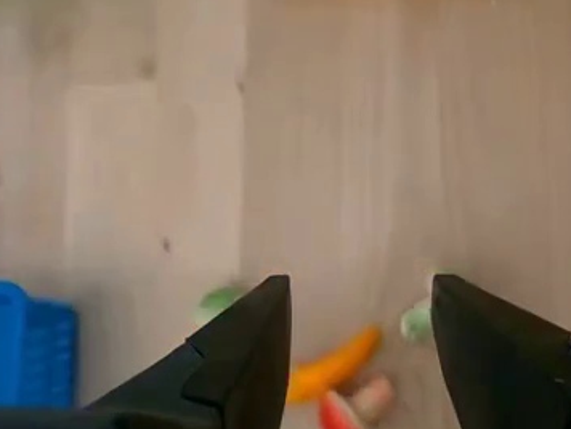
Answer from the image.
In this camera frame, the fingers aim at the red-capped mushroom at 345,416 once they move down.
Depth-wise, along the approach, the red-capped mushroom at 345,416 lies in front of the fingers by 7.5 cm.
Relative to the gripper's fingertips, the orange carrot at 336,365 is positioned 0.2 cm to the left, 8.0 cm down and 9.1 cm forward.
